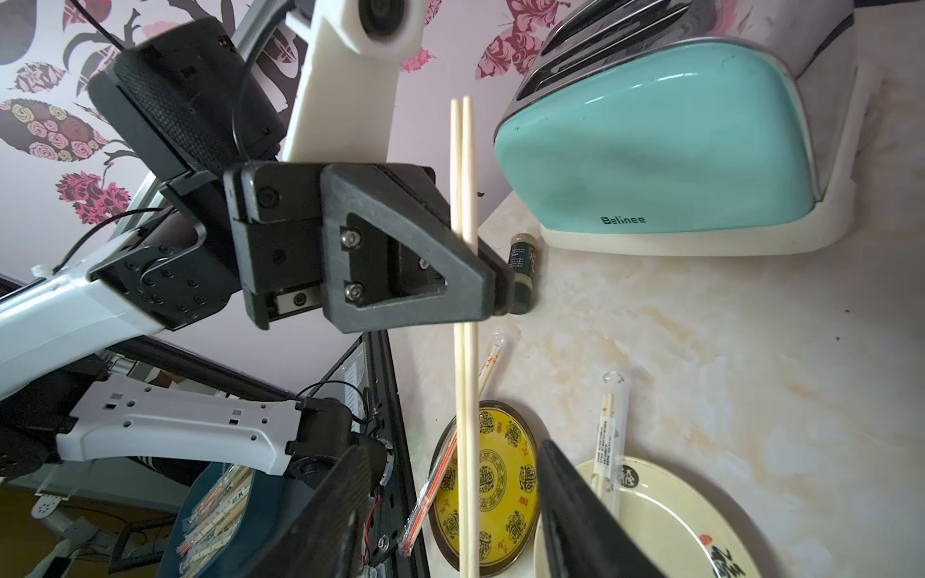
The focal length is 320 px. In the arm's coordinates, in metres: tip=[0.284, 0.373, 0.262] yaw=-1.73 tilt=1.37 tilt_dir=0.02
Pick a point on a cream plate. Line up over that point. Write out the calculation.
Cream plate: at (676, 526)
Where the gripper would land: below the image
Error right in the image ~ 0.009 m
Error up in the image ~ 0.028 m
Image right, in the arm's axes = (cos(yaw), sin(yaw)) = (cos(-1.73), sin(-1.73)) = (-0.159, -0.987)
Image up, in the arm's axes = (-sin(yaw), cos(yaw)) = (0.987, -0.159)
Move = error right * image right + error up * image up = 0.009 * (-0.159, -0.987) + 0.028 * (0.987, -0.159) = (0.026, -0.013) m
New position = tip + move = (0.284, 0.373) + (0.026, -0.013) = (0.310, 0.360) m
Length of the move = sqrt(0.026**2 + (-0.013)**2) = 0.029 m
Lined up already (within 0.02 m)? 0.029 >= 0.02, so no
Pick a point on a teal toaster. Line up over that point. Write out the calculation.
Teal toaster: at (669, 145)
Where the gripper would land: below the image
Error right in the image ~ 0.130 m
Error up in the image ~ 0.208 m
Image right, in the arm's axes = (cos(yaw), sin(yaw)) = (cos(-1.73), sin(-1.73)) = (-0.159, -0.987)
Image up, in the arm's axes = (-sin(yaw), cos(yaw)) = (0.987, -0.159)
Move = error right * image right + error up * image up = 0.130 * (-0.159, -0.987) + 0.208 * (0.987, -0.159) = (0.185, -0.161) m
New position = tip + move = (0.284, 0.373) + (0.185, -0.161) = (0.469, 0.212) m
Length of the move = sqrt(0.185**2 + (-0.161)**2) = 0.245 m
Lined up already (within 0.02 m)? 0.245 >= 0.02, so no
